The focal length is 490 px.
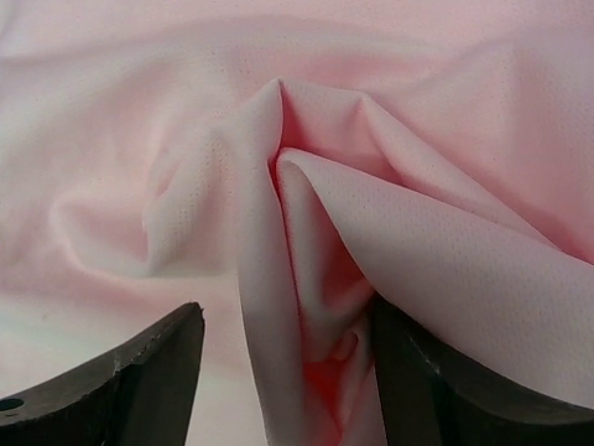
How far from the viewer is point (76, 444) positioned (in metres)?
0.07

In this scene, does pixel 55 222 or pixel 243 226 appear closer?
pixel 243 226

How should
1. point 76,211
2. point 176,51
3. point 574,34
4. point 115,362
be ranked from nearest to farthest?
point 115,362 < point 574,34 < point 176,51 < point 76,211

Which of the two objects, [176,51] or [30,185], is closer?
[176,51]

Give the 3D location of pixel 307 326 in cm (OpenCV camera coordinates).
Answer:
(0.3, 3.1, 14.4)

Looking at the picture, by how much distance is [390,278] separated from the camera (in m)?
0.13

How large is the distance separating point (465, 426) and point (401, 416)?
45 mm

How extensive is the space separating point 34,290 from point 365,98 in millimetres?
152

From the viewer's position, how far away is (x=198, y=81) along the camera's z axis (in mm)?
159

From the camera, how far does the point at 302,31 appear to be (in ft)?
0.50

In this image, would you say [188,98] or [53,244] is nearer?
[188,98]

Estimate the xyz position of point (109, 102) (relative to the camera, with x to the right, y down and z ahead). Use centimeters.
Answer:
(-6.6, -4.2, 17.4)

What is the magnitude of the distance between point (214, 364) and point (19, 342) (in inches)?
3.55

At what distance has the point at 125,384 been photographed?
0.279ft

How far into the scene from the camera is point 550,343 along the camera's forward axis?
119mm

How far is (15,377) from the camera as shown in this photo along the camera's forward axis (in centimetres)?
21.0

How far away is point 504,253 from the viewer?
0.12 m

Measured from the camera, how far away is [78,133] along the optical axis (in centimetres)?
18.2

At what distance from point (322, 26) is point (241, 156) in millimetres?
47

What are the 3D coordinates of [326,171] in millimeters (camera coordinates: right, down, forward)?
(8, -14, 132)

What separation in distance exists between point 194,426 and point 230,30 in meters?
0.14

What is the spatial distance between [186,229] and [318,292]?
51 millimetres

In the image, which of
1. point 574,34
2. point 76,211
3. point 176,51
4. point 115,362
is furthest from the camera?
point 76,211
